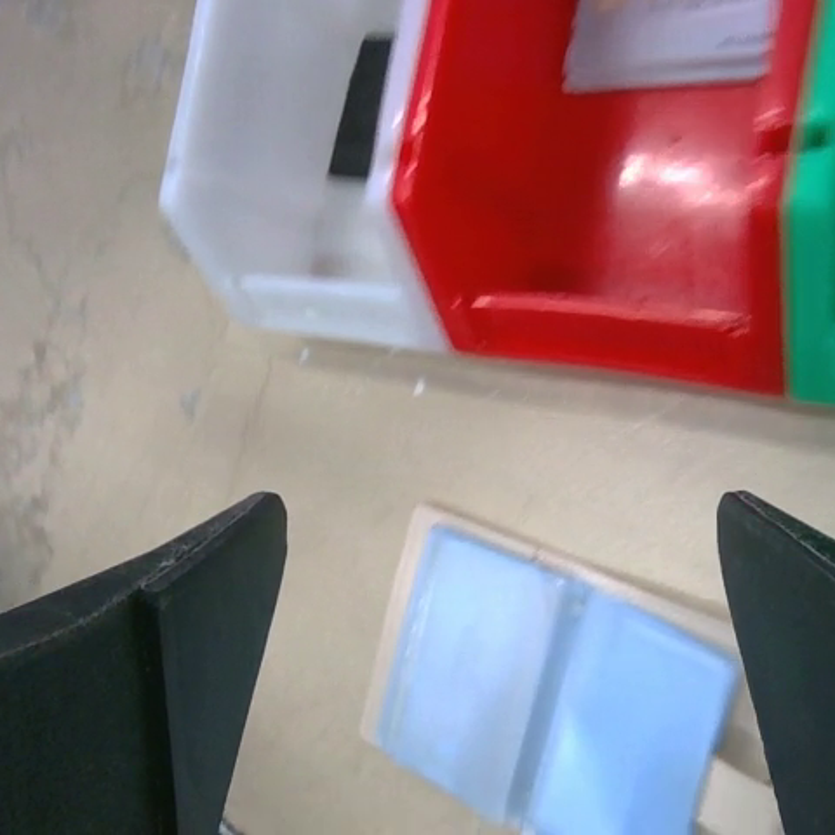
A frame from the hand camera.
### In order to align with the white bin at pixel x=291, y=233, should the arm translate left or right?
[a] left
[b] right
[a]

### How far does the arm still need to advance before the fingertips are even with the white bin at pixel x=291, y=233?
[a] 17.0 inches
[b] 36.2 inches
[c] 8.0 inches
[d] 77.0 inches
[c]

